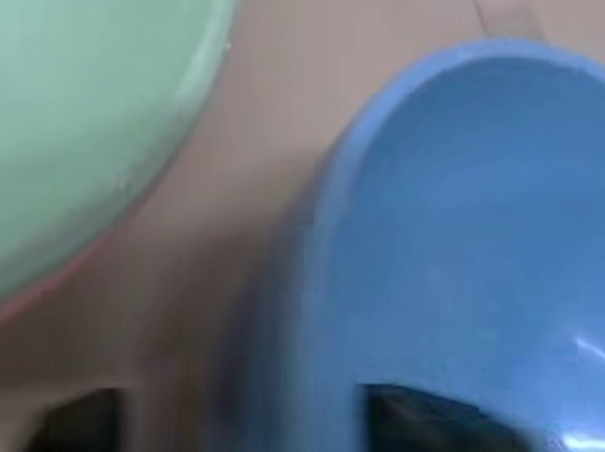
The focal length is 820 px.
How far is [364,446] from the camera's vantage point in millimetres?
87

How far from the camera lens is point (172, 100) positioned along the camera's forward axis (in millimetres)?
104

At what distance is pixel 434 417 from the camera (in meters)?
0.08

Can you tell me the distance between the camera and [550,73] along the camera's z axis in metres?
0.14

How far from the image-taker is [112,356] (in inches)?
4.59

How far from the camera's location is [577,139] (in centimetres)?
15.8

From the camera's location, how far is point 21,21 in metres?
0.12

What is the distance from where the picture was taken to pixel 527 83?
14.1 centimetres

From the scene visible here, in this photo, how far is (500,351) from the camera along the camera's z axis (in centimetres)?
16.2
